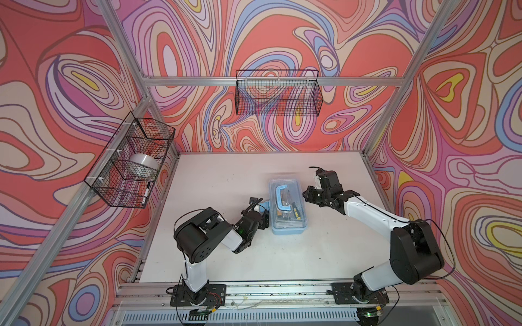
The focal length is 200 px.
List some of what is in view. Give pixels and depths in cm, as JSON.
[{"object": "grey tape roll", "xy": [144, 165], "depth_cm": 72.6}, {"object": "aluminium front rail", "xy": [279, 302], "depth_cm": 73.4}]
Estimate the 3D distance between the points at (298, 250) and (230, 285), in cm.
31.3
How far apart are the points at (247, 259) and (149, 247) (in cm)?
43.5
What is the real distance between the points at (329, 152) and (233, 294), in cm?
96.5
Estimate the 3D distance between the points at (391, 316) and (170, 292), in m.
0.791
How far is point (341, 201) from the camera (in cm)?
63.6
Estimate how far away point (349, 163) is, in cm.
129.3
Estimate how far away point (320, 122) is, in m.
1.138
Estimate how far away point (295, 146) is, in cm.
125.5
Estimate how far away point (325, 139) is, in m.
1.220
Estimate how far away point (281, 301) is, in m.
0.735
